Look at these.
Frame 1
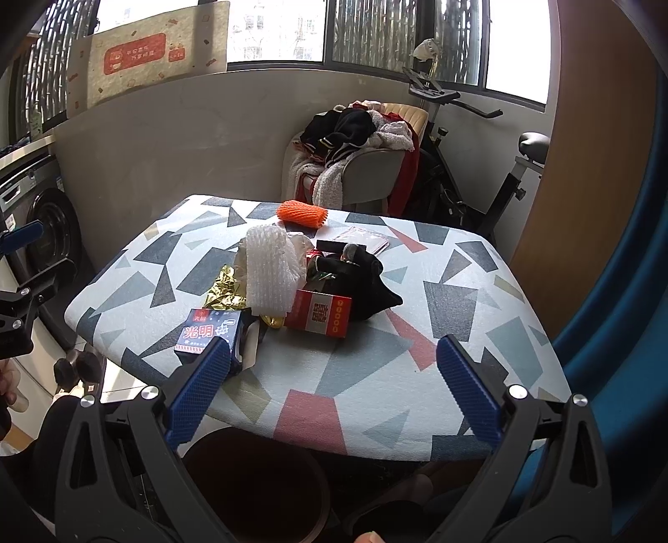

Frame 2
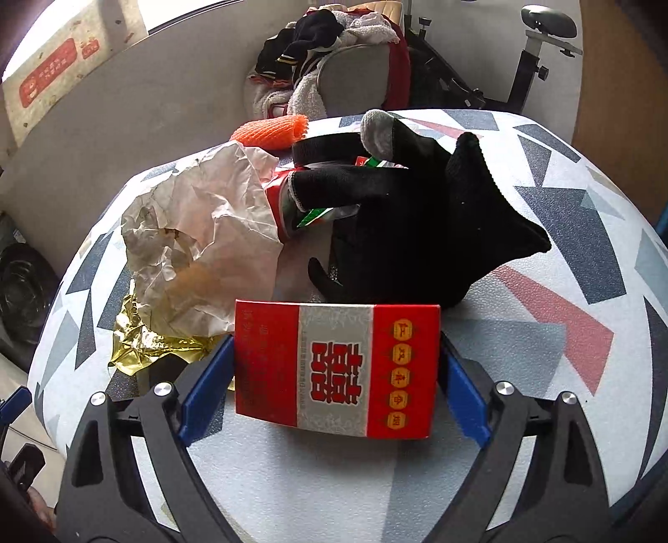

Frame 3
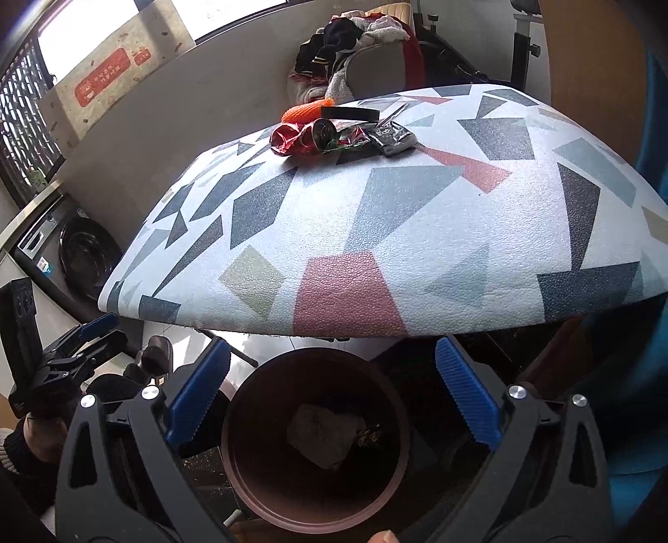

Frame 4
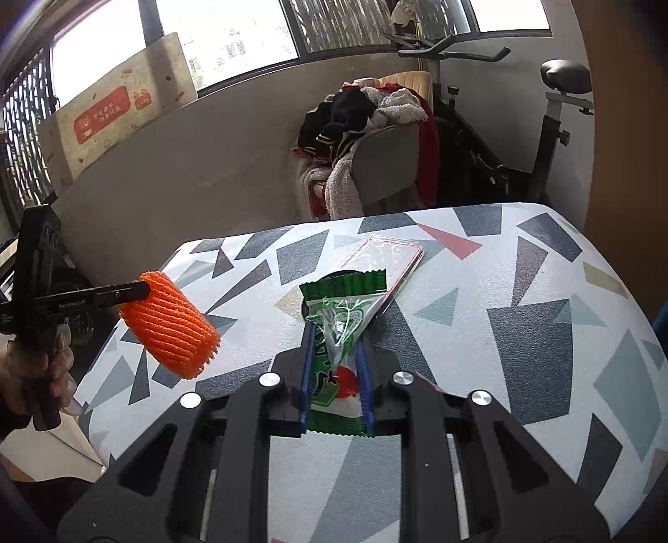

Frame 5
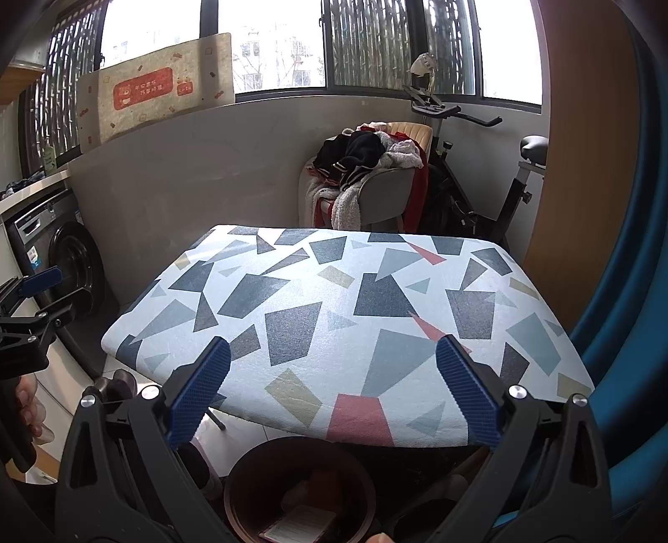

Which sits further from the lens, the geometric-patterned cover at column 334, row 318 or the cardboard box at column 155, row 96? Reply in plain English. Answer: Ranking the cardboard box at column 155, row 96 and the geometric-patterned cover at column 334, row 318 by depth, the farther comes out as the cardboard box.
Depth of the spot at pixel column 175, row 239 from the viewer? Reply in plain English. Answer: The spot at pixel column 175, row 239 has a depth from the camera of 50.5 inches.
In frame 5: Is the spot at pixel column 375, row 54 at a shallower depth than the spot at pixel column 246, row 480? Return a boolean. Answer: false
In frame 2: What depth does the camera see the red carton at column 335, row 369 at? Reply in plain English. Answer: The photo places the red carton at column 335, row 369 at a depth of 3.7 inches.
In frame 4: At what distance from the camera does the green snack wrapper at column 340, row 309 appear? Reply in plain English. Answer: The photo places the green snack wrapper at column 340, row 309 at a depth of 4.9 inches.
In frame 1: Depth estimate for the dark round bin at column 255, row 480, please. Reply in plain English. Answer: The estimated depth of the dark round bin at column 255, row 480 from the camera is 15.2 inches.
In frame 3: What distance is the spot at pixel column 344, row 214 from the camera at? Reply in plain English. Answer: The camera depth at the spot at pixel column 344, row 214 is 9.7 inches.
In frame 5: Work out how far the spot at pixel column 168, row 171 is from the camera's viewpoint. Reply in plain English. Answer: From the look of it, the spot at pixel column 168, row 171 is 42.7 inches from the camera.
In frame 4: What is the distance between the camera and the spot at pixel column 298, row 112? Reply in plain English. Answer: Relative to the camera, the spot at pixel column 298, row 112 sits at a depth of 41.8 inches.
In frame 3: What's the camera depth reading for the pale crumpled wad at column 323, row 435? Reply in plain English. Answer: From the look of it, the pale crumpled wad at column 323, row 435 is 15.1 inches from the camera.
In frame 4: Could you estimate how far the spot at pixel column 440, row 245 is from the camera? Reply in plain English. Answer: The spot at pixel column 440, row 245 lies at roughly 14.5 inches from the camera.
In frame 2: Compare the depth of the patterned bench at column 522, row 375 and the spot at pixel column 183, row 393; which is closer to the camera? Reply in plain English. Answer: Comparing the patterned bench at column 522, row 375 and the spot at pixel column 183, row 393, the smaller distance from the camera belongs to the spot at pixel column 183, row 393.
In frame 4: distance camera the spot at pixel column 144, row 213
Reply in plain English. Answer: In camera coordinates, the spot at pixel column 144, row 213 has a depth of 39.6 inches.
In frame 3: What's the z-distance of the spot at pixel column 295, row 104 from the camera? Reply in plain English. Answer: The photo places the spot at pixel column 295, row 104 at a depth of 43.0 inches.
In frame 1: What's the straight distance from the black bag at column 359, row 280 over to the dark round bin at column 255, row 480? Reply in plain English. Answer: The dark round bin at column 255, row 480 lies at a distance from the black bag at column 359, row 280 of about 18.9 inches.
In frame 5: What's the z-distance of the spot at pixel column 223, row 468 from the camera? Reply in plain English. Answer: The distance from the camera to the spot at pixel column 223, row 468 comes out to 22.1 inches.
